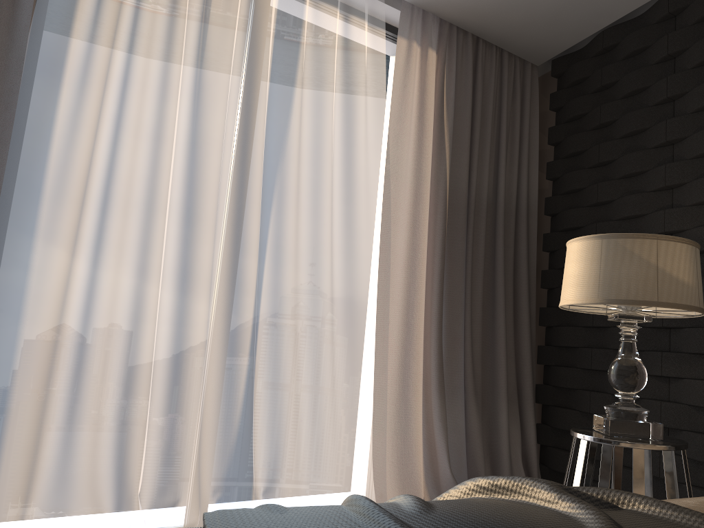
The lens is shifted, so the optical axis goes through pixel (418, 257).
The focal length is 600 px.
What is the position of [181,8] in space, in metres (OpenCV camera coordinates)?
(-0.90, -0.94, 2.29)

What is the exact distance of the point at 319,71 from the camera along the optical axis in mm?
2682

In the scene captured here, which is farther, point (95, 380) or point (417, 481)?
point (417, 481)

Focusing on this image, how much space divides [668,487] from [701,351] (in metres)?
0.71

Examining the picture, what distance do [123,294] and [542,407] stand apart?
2.06m

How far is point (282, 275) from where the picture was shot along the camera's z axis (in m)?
2.50

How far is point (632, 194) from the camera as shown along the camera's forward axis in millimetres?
2731

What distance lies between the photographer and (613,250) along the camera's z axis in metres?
1.89

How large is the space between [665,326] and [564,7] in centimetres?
158

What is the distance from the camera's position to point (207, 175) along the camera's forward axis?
7.54 ft

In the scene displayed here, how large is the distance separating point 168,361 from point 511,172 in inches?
78.3

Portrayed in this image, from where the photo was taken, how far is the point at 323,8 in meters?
2.71

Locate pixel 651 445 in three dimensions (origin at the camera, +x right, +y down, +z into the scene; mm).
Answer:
(691, 558, 1796)

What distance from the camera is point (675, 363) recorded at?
2417mm

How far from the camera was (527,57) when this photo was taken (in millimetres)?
3416

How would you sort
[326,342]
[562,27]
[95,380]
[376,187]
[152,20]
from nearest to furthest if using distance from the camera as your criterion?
[95,380]
[152,20]
[326,342]
[376,187]
[562,27]

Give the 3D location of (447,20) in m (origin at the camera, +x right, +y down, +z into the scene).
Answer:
(0.15, -1.22, 3.10)

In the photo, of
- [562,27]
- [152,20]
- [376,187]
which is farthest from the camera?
[562,27]

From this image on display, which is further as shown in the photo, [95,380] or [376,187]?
[376,187]

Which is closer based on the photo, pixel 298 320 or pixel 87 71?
pixel 87 71

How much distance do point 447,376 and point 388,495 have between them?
594mm

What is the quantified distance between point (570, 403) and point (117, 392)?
6.54 feet

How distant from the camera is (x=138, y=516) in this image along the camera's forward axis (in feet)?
6.79
